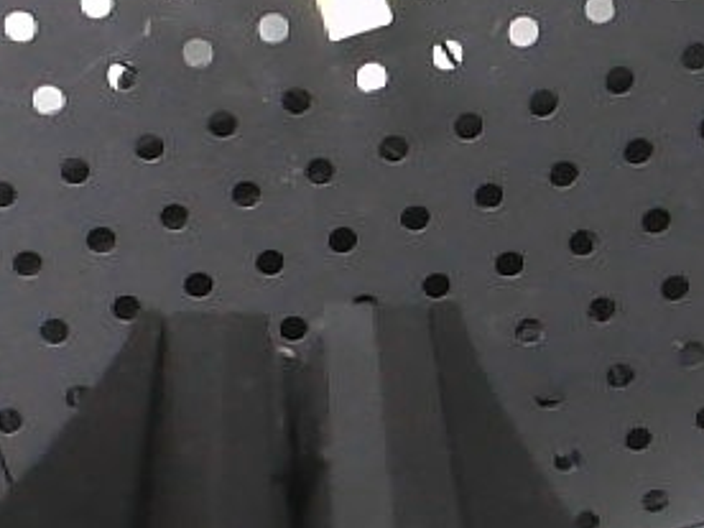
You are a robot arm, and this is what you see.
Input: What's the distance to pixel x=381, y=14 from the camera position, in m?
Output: 0.224 meters.
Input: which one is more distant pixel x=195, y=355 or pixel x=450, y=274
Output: Pixel x=450, y=274, it's more distant.
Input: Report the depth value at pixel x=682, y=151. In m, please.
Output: 0.259 meters, roughly.
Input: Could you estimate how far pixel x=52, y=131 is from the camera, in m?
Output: Approximately 0.246 meters.
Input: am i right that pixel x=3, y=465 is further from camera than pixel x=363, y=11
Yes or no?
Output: yes
